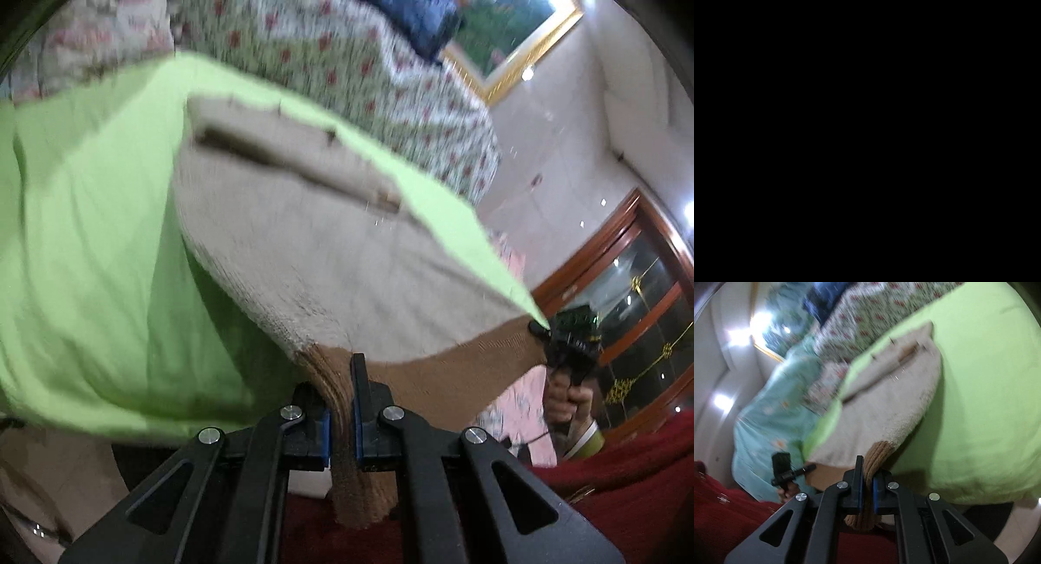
At what distance from the camera does pixel (262, 122) appear, in mm? -> 387
Which of these two is further from the camera: pixel (361, 326), pixel (313, 442)? -> pixel (361, 326)
Checking: how far is pixel (554, 227) from my camera right now, in mm? -> 1564
Pixel (403, 161) — depth, in mm? -> 811
Let me know whether pixel (237, 425) is farther from the camera than 100mm. Yes or no? -> yes
Guess how far pixel (566, 297) is from the lens. (Unit: mm) -> 1588
